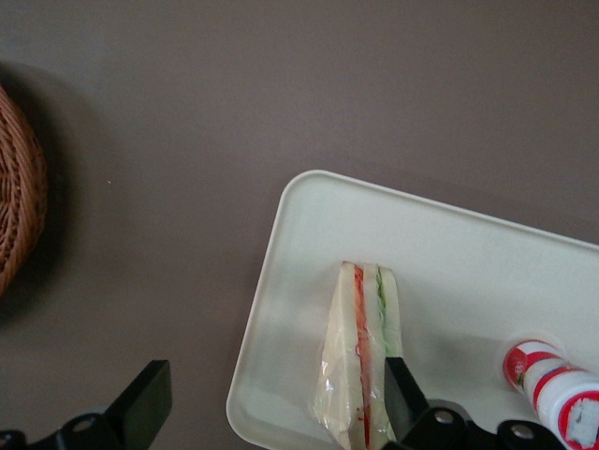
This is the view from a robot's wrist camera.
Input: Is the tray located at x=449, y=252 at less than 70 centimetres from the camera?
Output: Yes
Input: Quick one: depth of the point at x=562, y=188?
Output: It's roughly 30.7 centimetres from the lens.
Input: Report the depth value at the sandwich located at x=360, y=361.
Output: The camera is 25.2 centimetres from the sandwich located at x=360, y=361.
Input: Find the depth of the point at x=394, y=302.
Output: About 29.7 centimetres from the camera.
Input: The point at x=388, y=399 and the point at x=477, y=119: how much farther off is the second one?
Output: Depth difference is 17.2 centimetres.
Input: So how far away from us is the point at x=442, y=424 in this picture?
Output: Roughly 9.9 centimetres from the viewpoint.
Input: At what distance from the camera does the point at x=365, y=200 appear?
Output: Maybe 32.4 centimetres.
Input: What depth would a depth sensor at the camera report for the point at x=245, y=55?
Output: Close to 32.9 centimetres.
